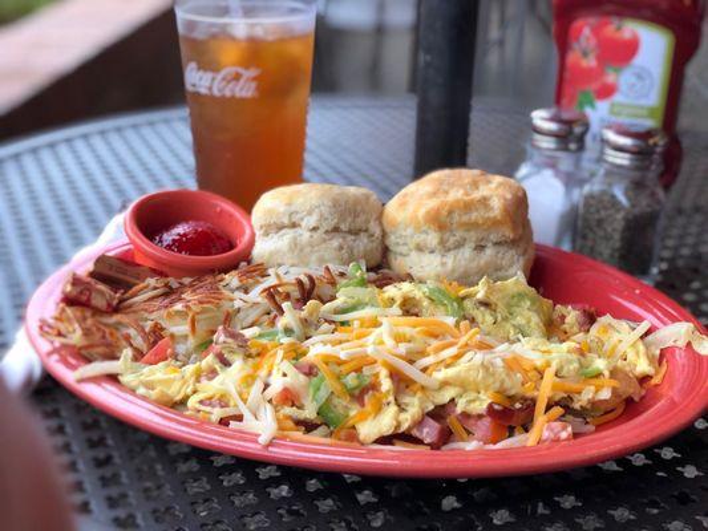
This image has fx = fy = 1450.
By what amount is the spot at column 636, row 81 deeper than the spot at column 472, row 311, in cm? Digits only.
21.1
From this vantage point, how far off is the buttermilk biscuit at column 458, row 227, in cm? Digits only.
69.7
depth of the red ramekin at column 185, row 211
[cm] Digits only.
74.3
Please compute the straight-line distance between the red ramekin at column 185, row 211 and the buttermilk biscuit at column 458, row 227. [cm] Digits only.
14.4
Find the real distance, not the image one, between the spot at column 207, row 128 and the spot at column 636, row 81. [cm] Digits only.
26.1
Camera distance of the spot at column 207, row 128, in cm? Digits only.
81.8
